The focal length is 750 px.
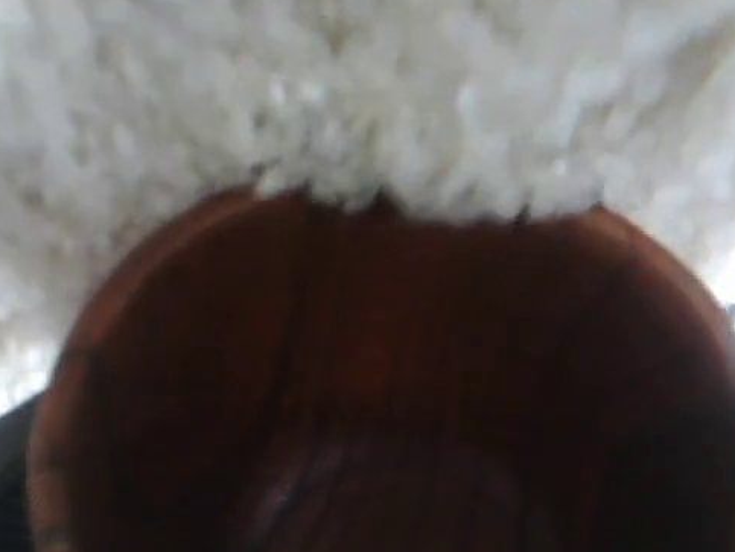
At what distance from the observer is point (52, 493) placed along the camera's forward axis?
73 mm

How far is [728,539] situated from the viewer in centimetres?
7.6

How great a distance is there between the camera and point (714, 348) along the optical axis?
0.272 feet

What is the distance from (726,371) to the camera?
8.1cm

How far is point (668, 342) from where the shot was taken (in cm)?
8.9

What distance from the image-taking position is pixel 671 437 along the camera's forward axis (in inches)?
3.51
